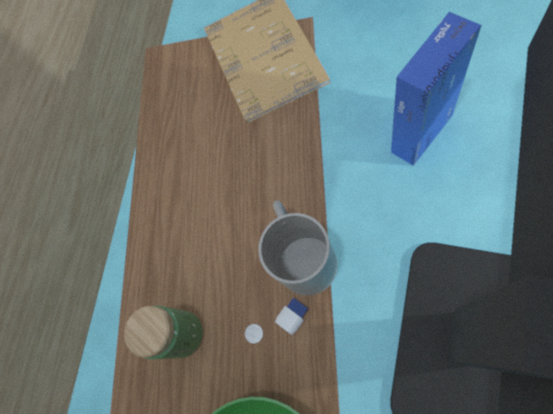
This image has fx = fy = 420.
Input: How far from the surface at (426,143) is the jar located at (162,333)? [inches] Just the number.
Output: 16
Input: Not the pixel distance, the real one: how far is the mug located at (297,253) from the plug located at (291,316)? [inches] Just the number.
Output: 3
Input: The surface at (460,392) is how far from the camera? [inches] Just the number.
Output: 18
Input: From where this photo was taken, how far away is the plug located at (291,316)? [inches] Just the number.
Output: 21
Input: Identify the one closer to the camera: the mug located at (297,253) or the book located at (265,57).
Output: mug
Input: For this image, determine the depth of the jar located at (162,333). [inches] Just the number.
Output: 19
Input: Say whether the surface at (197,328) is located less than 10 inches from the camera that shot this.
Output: Nope.
